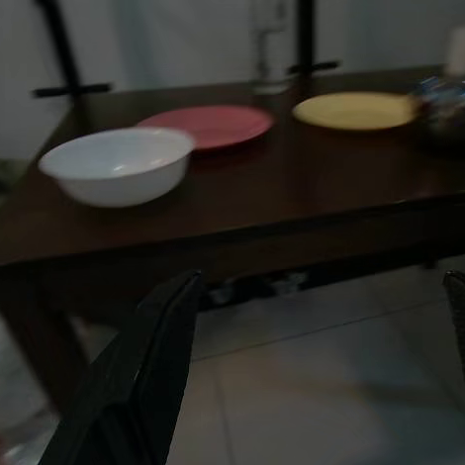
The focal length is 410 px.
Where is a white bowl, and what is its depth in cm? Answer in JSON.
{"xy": [114, 162], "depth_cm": 47.8}
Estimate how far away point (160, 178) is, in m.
0.398
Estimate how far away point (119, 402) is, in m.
0.065
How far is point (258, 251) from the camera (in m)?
0.389
